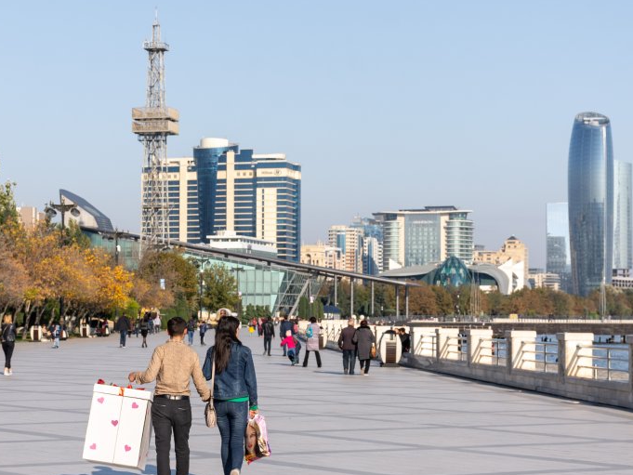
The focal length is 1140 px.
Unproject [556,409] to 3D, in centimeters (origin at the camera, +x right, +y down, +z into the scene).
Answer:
(434, 311, 2069)

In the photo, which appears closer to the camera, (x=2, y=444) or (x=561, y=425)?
(x=2, y=444)

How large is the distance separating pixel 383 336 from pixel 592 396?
15731 mm

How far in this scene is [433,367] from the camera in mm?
35237

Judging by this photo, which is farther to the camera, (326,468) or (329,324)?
(329,324)

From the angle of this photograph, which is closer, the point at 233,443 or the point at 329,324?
the point at 233,443

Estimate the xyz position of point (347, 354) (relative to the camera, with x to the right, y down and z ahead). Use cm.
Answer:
(87, 332, 3233)

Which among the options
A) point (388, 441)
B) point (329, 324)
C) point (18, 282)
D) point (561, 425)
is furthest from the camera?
point (329, 324)

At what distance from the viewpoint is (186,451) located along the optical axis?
10.3 metres

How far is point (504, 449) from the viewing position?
1403 centimetres

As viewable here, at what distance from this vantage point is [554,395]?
24383 millimetres

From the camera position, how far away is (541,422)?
17.9 metres

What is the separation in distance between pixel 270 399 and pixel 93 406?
12.3 meters

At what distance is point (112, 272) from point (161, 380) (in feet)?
230

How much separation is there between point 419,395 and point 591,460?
11.0m

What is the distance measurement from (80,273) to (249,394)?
58814mm

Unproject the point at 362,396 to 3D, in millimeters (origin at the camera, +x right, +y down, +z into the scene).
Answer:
(952, 3258, 23397)

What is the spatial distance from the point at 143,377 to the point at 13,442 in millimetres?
4463

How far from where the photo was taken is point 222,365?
34.2ft

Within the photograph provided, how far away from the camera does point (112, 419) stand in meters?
10.1

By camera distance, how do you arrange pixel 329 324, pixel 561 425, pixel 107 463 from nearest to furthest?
pixel 107 463 → pixel 561 425 → pixel 329 324

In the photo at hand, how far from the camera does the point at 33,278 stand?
209 feet

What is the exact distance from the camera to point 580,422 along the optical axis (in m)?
18.1
